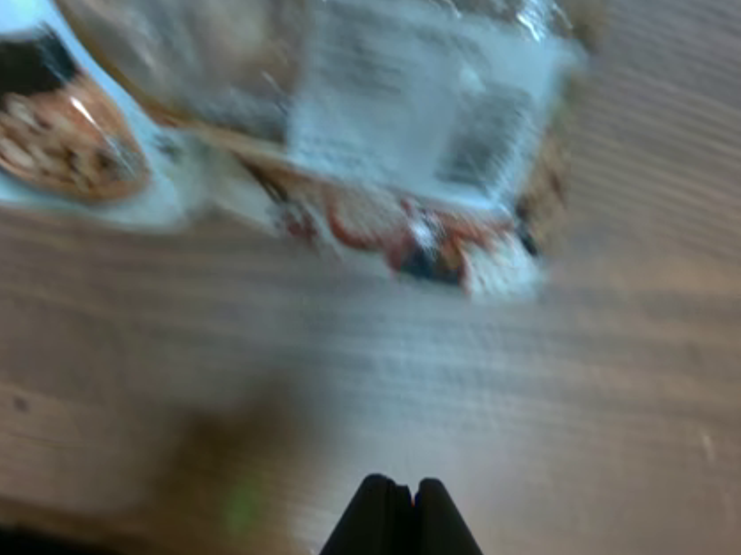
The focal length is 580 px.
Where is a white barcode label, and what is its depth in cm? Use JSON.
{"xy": [426, 94], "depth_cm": 11.2}
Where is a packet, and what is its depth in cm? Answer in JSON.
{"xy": [383, 91], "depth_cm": 11.2}
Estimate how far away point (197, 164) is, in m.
0.122
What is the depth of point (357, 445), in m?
0.206
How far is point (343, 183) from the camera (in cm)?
12.5
